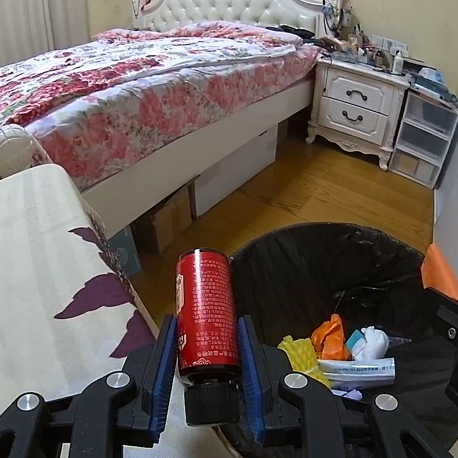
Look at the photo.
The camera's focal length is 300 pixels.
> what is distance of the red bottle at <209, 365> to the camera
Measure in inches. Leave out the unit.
3.8
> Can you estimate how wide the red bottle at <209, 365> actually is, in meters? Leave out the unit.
0.021
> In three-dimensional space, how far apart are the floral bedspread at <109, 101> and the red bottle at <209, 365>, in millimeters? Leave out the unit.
654
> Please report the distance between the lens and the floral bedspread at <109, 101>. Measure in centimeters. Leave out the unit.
58.4
